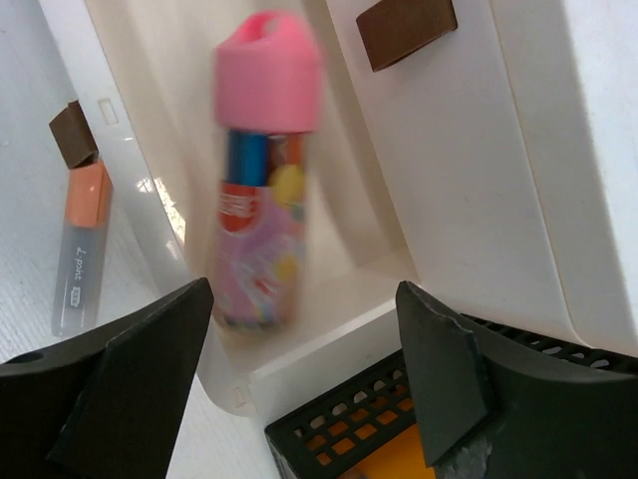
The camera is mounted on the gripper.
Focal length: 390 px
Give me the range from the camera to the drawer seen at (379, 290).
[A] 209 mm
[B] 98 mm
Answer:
A
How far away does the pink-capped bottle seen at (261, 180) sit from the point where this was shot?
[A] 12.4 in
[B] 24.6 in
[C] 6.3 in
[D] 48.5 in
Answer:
C
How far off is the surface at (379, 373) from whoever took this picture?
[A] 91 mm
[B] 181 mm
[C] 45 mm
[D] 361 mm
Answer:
D
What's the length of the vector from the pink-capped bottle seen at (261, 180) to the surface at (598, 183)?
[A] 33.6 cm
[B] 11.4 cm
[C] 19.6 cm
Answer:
B
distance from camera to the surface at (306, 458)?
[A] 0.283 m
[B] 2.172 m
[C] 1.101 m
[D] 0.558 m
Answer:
A
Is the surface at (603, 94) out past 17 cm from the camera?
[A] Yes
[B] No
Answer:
B
